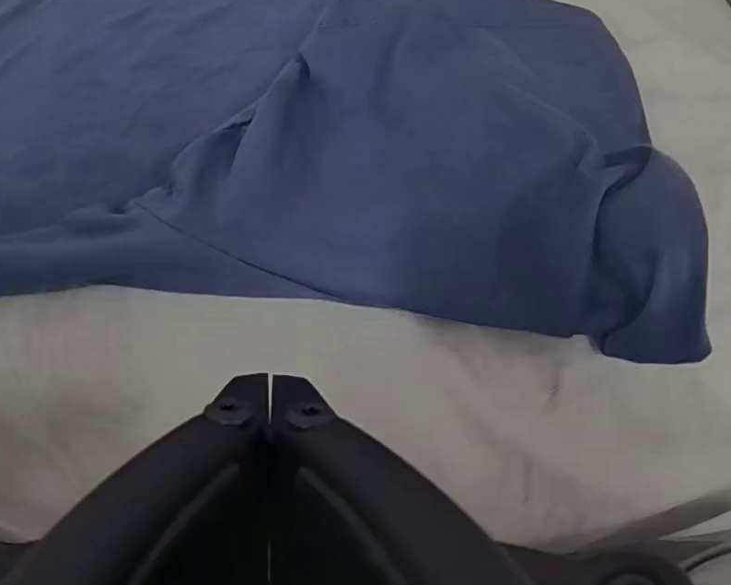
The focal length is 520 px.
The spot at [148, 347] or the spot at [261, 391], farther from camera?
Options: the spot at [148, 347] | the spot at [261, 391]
the spot at [148, 347]
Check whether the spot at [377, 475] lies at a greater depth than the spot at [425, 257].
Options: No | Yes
No
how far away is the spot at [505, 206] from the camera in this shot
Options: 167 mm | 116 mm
167 mm
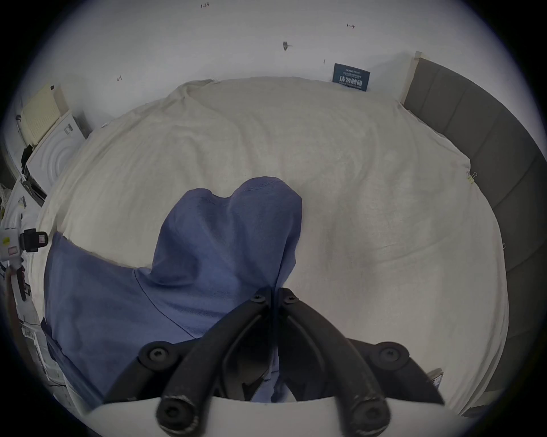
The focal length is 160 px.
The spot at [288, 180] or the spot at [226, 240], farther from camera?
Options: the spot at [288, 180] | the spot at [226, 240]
the spot at [288, 180]
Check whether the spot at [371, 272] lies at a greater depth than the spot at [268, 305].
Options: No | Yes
Yes
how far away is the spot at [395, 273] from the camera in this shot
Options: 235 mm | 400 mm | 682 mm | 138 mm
138 mm
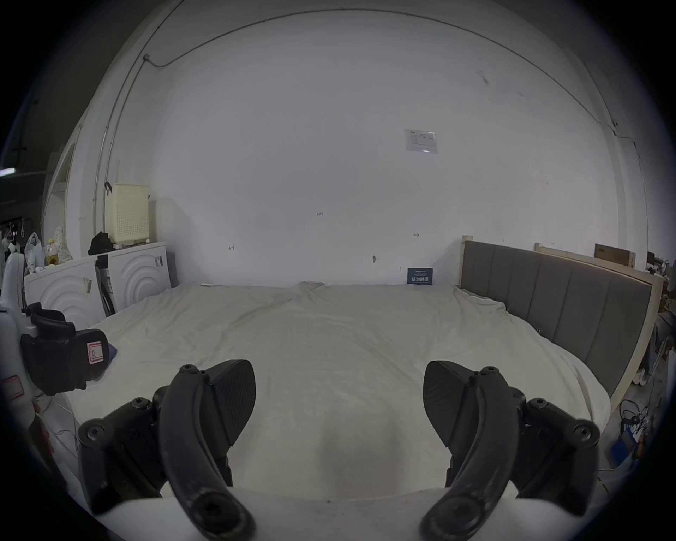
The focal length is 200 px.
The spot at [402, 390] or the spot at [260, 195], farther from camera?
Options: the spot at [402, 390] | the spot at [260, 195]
the spot at [260, 195]
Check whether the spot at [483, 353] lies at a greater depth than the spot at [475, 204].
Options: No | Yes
No
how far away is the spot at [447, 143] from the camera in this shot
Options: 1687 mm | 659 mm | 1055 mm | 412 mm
1055 mm
